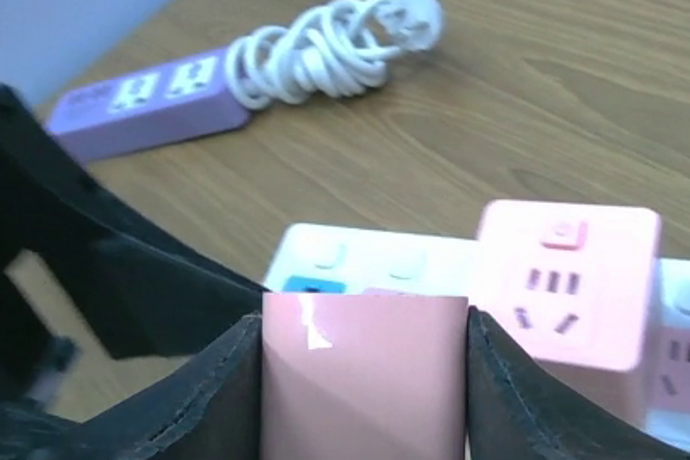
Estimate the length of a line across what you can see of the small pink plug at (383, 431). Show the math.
Actual size: about 3.9 cm
Endpoints: (262, 428), (463, 433)
Apparent size = sqrt((463 - 262)^2 + (433 - 428)^2) = 201 px
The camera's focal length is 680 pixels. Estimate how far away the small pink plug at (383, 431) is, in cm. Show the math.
Depth = focal length * actual size / apparent size = 680 * 3.9 / 201 = 13.2 cm
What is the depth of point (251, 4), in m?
0.555
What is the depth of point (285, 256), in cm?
33.9
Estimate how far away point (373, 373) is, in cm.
12.9
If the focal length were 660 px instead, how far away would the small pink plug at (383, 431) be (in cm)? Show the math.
Depth = focal length * actual size / apparent size = 660 * 3.9 / 201 = 12.8 cm
